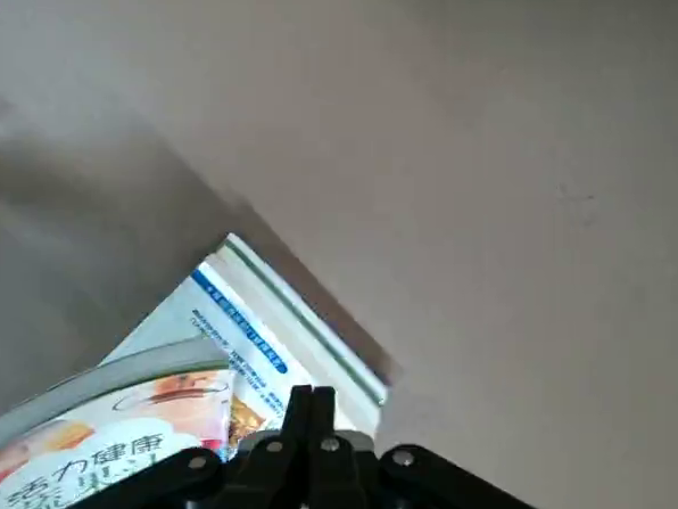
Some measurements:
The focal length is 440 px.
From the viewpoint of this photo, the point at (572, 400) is thirty-one centimetres away.
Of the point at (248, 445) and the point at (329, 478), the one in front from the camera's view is the point at (329, 478).
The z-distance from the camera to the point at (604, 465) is thirty-two centimetres.
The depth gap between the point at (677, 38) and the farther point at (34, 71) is eight centimetres.
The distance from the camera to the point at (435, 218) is thirty centimetres.
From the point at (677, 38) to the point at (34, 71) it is forty-two centimetres.
